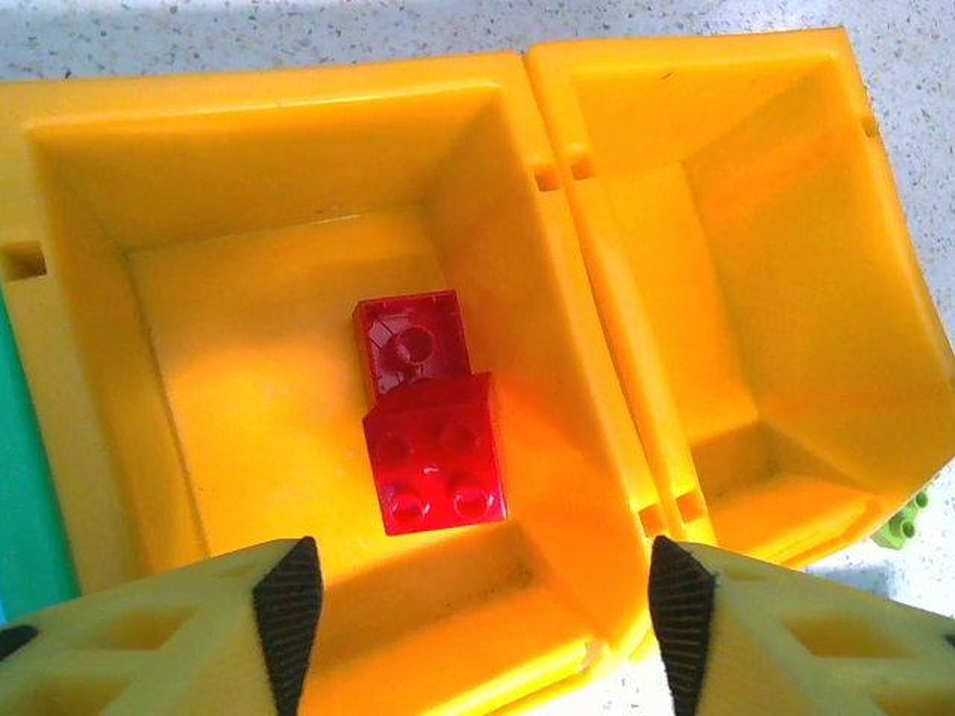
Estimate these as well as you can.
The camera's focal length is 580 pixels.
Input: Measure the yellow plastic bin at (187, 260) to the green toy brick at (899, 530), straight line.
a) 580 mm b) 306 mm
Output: b) 306 mm
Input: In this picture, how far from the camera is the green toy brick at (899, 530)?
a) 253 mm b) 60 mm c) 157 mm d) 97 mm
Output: a) 253 mm
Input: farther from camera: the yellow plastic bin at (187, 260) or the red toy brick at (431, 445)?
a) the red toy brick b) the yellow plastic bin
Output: b) the yellow plastic bin
